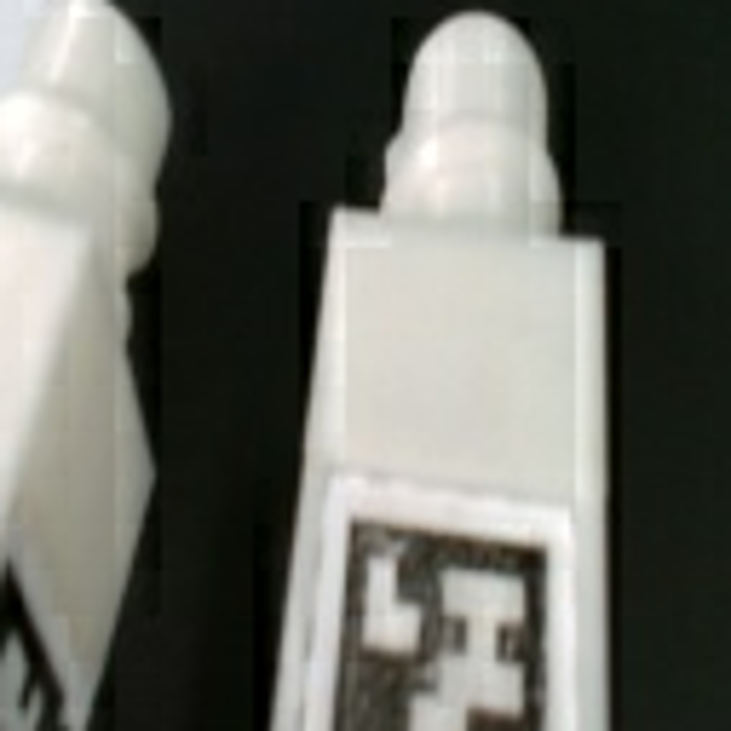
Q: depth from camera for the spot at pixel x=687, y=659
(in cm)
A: 11.4cm
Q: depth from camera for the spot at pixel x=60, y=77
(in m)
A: 0.120m
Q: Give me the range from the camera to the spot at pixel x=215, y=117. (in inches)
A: 5.9in
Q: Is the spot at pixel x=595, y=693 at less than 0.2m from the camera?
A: Yes
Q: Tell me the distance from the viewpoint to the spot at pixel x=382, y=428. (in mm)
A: 91mm
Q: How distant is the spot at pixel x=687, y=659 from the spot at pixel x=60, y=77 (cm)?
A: 9.1cm
